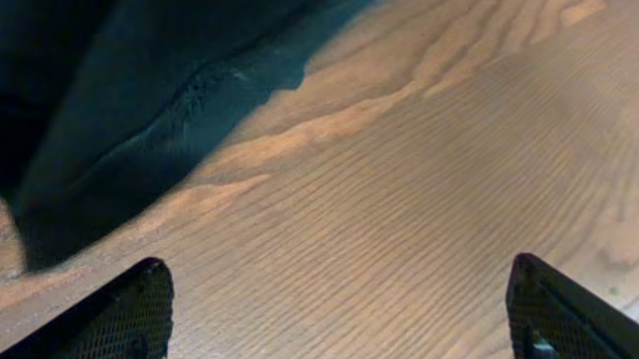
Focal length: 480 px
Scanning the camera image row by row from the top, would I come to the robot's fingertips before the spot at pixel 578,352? yes
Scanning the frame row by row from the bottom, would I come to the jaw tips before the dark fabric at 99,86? yes
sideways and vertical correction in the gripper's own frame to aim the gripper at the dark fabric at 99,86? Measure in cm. left by 11.7, down by 2.3
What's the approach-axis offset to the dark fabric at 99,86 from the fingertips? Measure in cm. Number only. 15.1
